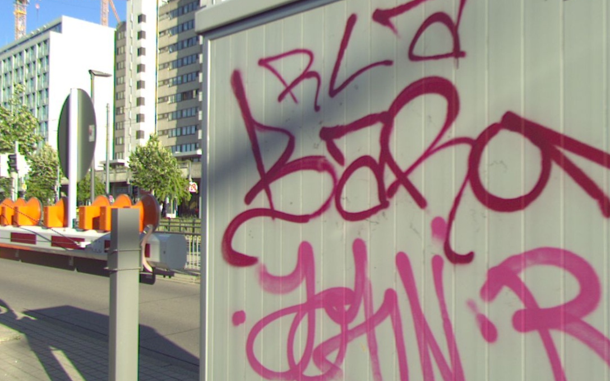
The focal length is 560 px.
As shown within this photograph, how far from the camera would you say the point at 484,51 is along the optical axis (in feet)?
5.05

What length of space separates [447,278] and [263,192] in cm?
803

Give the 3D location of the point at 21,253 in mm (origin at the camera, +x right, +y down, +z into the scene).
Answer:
(-8377, 1809, 16819)

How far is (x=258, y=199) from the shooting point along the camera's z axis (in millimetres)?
2054

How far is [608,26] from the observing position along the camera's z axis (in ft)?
3.99

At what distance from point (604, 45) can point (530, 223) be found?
46.5 meters

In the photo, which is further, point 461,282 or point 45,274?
point 45,274

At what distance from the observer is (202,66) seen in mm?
2258

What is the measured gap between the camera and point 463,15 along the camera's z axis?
137 centimetres

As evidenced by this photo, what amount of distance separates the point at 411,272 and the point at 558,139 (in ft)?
26.3

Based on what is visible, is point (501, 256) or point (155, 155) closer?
point (501, 256)

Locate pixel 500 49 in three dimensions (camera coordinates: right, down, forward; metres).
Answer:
(0.47, -0.33, 1.32)

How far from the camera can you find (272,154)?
5.96 ft

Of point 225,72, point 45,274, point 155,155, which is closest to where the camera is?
point 225,72

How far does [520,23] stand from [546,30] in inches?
2.4

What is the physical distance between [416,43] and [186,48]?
0.96 m

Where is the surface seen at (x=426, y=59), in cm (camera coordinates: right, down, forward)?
(34, -36, 157)

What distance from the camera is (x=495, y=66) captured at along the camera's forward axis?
1.32 meters

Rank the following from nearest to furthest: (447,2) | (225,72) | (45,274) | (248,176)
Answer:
(447,2)
(248,176)
(225,72)
(45,274)

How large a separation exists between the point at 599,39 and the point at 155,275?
34.5ft

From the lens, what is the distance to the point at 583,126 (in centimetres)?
124

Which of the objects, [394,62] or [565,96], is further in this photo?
[394,62]

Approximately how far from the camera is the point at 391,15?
162 cm
